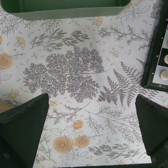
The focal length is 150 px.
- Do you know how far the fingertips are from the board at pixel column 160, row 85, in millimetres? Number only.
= 179
